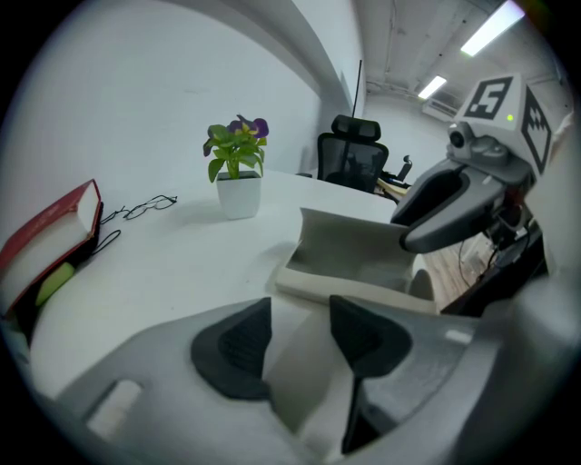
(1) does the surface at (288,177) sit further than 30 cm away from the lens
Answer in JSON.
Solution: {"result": true}
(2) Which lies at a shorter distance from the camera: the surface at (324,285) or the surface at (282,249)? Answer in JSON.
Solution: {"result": "surface at (324,285)"}
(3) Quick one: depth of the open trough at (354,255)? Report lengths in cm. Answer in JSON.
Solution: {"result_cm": 14.6}
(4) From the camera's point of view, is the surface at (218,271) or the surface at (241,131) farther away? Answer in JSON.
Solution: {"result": "surface at (241,131)"}
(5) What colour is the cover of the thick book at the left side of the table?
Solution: The book's cover is red.
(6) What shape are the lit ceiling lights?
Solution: Long, narrow rectangles
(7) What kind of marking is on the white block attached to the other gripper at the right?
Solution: It has black-and-white square marker patterns on its faces.
